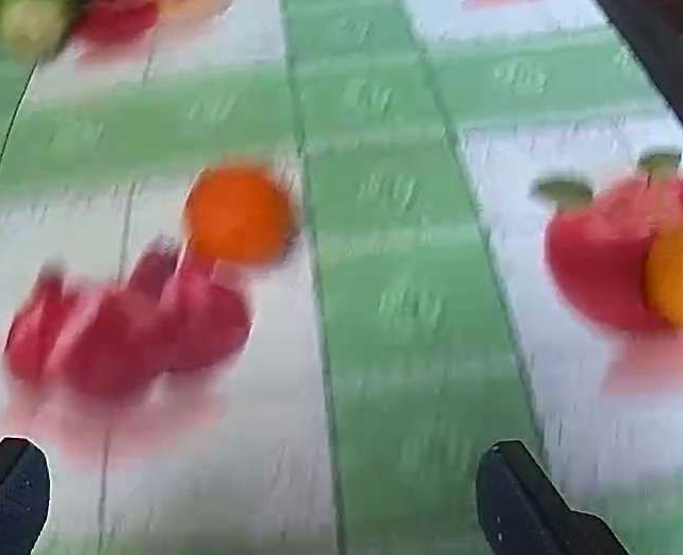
<question>Of the surface at (580, 1) and the surface at (9, 210), which lies nearer to the camera?</question>
<answer>the surface at (9, 210)</answer>
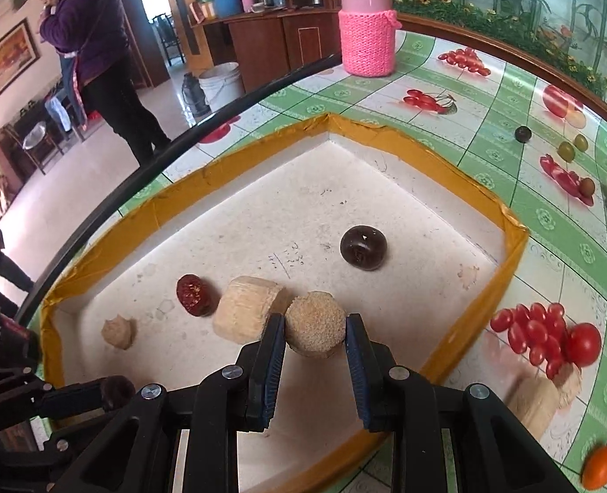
<question>Of the surface at (309, 172) and the surface at (110, 176), which lies nearer to the camera?</question>
<answer>the surface at (309, 172)</answer>
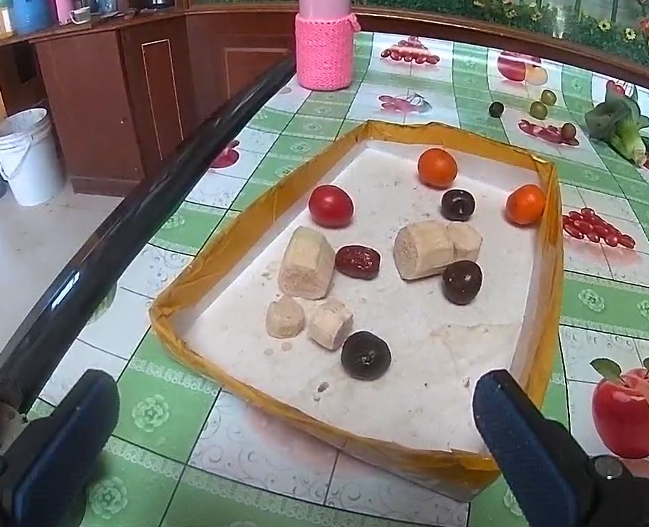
<question>Of the surface at (157, 151) and the surface at (214, 208), which lies nearer to the camera?</question>
<answer>the surface at (214, 208)</answer>
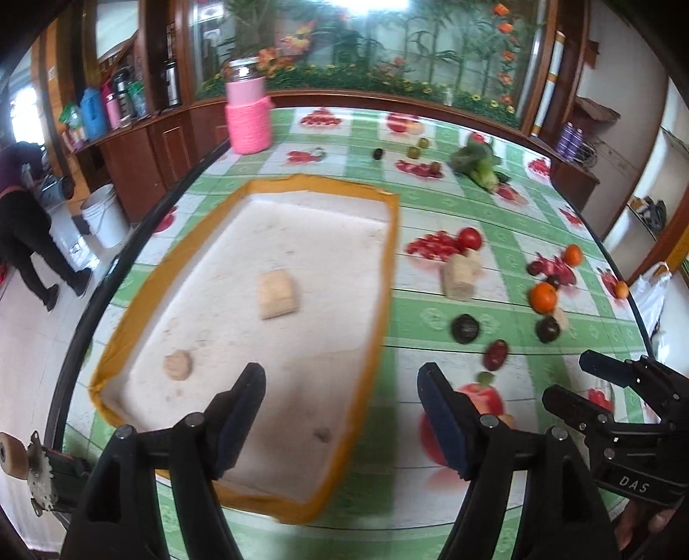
<question>Of the surface at (313, 415) and the surface at (454, 431), which lies nearer to the camera?</question>
<answer>the surface at (454, 431)</answer>
